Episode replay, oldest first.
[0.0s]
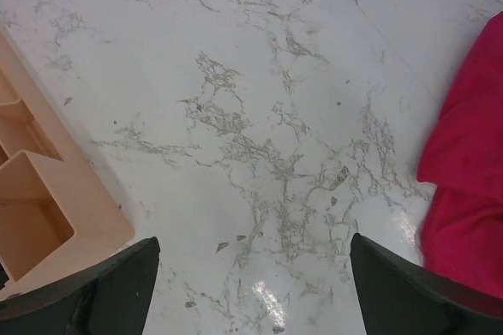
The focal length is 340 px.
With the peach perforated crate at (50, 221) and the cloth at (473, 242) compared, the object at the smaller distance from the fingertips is the cloth.
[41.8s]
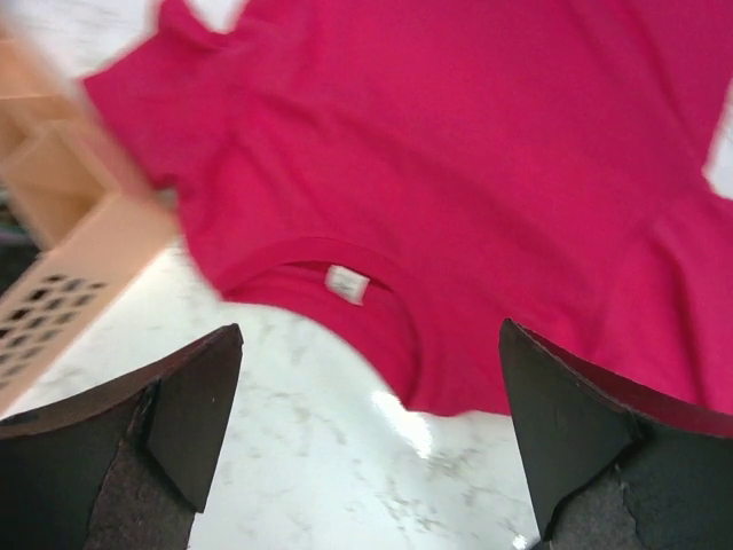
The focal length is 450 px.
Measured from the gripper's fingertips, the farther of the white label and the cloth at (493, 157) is the cloth.
